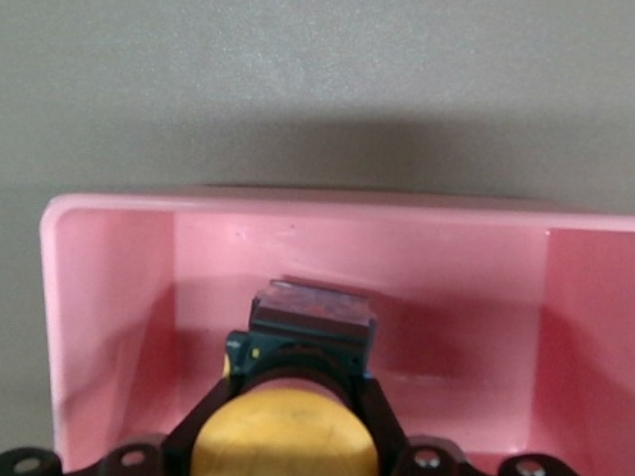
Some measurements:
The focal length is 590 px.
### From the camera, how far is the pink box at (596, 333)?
Around 16.3 cm.

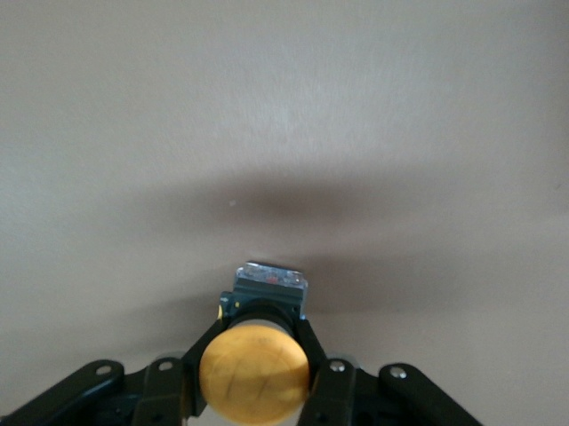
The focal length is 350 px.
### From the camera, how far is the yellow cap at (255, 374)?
Around 11.8 cm.

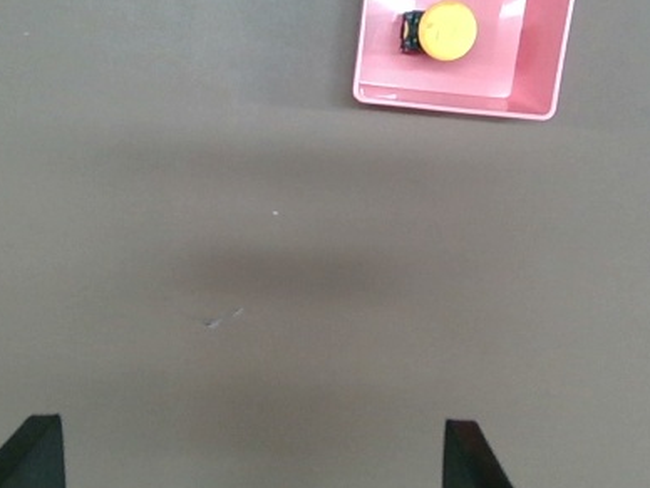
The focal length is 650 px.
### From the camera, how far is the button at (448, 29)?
Around 41.4 cm.

